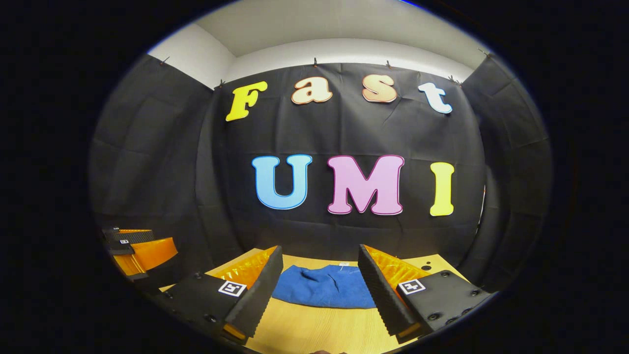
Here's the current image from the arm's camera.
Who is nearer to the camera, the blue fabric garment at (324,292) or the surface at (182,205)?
blue fabric garment at (324,292)
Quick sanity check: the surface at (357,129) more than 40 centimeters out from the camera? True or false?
True.
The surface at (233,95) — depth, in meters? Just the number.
0.850
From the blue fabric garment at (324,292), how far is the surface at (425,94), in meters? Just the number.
1.242
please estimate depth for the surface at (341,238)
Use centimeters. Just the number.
71.6
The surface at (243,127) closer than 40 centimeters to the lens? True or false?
False.
